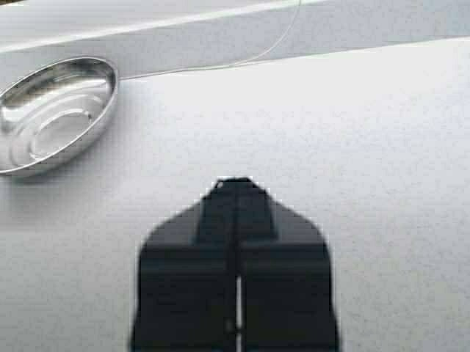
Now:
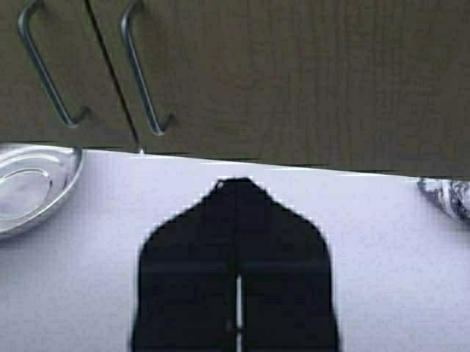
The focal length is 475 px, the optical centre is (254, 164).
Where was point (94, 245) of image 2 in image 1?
[137, 166]
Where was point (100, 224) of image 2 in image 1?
[142, 146]
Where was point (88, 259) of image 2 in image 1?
[132, 179]
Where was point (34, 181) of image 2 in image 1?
[75, 122]
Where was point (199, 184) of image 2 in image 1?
[240, 95]
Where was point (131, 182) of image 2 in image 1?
[170, 105]
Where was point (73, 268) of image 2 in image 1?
[117, 189]
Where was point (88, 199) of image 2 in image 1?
[128, 127]
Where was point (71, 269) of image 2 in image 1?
[116, 190]
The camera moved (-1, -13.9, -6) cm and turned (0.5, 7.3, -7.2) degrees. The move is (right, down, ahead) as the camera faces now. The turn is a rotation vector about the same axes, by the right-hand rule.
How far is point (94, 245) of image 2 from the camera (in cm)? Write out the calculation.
Same point in image 1: (137, 166)
Lens distortion: small
Without the rotation = (137, 166) rotated by (-0.5, -7.3, 7.2) degrees = (71, 151)
Parallax in y = 151 - 245 = -94 px
Pixels from centre = 151 - 164 = -13 px
Depth = (focal length * move down - pixels from centre * move ahead) / parallax = (475 * (-13.9) - (-13) * (-6)) / (-94) = (-6602.5 - 78) / (-94) = -6680.5 / (-94) = 71.1 cm
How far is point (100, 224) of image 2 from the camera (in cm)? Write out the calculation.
Same point in image 1: (142, 146)
Lens distortion: small
Without the rotation = (142, 146) rotated by (-0.5, -7.3, 7.2) degrees = (79, 131)
Parallax in y = 131 - 224 = -93 px
Pixels from centre = 131 - 164 = -33 px
Depth = (focal length * move down - pixels from centre * move ahead) / parallax = (475 * (-13.9) - (-33) * (-6)) / (-93) = (-6602.5 - 198) / (-93) = -6800.5 / (-93) = 73.1 cm
